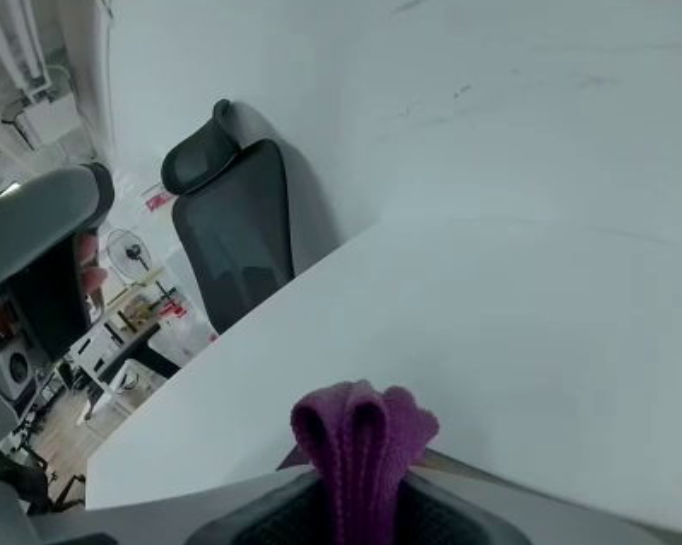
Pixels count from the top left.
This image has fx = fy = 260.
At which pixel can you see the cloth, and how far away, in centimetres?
(354, 479), 7.5 cm

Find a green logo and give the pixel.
I don't see the green logo anywhere in the frame.

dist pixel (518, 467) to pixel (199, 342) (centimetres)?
187.2 cm

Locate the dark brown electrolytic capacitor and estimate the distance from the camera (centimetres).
I can't find the dark brown electrolytic capacitor in this picture.

